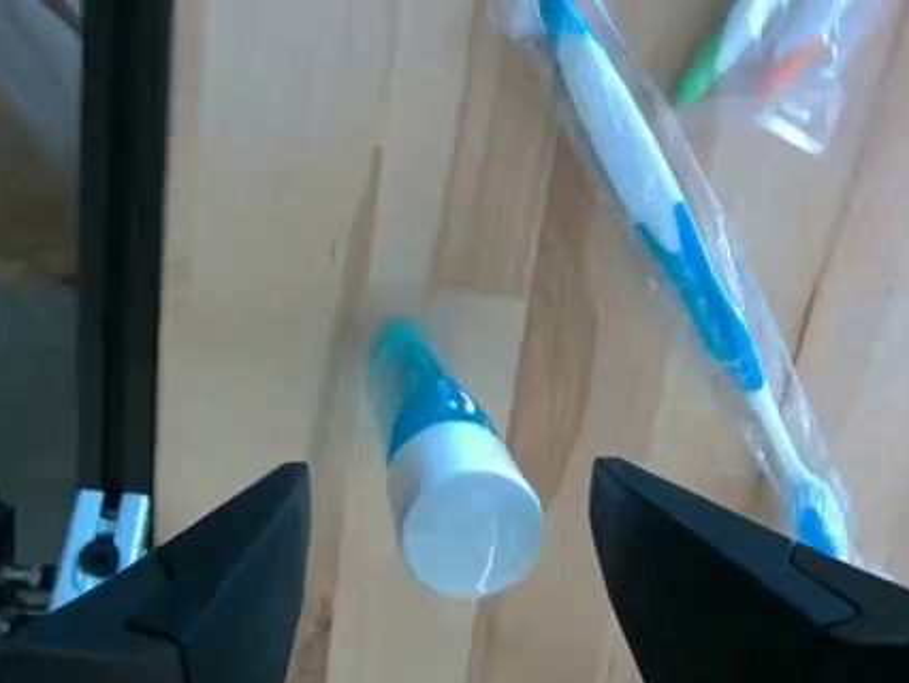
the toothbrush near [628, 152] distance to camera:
17.6 cm.
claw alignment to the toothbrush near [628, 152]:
Right: 4.7 cm; up: 4.7 cm.
